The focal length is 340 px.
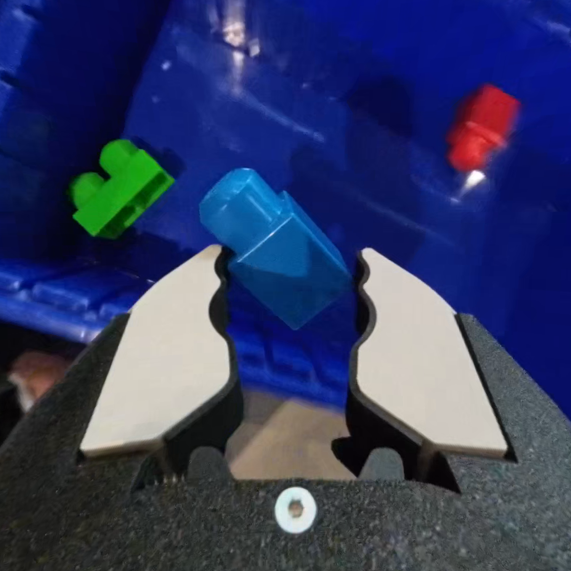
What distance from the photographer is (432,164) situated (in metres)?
0.285

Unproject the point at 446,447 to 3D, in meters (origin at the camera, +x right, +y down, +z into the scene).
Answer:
(0.029, 0.029, 0.060)

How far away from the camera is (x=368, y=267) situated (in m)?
0.111

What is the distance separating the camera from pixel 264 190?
0.381 feet

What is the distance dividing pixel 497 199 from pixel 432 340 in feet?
0.929

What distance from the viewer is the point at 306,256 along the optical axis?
0.120 meters

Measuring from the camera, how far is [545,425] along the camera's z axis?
0.063 metres

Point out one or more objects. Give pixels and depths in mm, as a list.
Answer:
- green block (119, 189): 223 mm
- blue bin (67, 3): 168 mm
- red block (479, 128): 252 mm
- light blue mega block (276, 252): 118 mm

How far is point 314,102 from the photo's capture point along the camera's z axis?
0.864ft

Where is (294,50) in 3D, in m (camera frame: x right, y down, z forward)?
(0.008, -0.181, 0.255)

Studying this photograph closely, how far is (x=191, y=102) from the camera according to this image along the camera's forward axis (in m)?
0.251

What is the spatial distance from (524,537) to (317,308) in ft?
0.291

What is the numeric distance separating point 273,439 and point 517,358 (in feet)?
0.746

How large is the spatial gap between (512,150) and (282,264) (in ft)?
0.958

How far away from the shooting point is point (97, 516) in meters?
0.053
